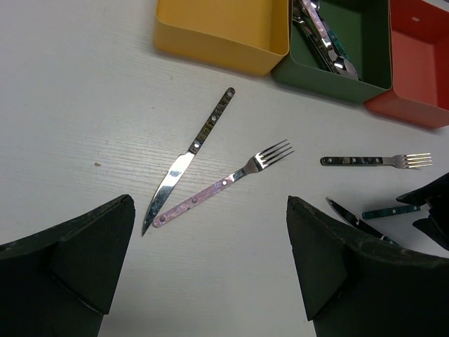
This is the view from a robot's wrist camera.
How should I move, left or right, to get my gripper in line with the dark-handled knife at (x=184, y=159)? left
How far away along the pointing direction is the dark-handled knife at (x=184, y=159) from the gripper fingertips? 0.160m
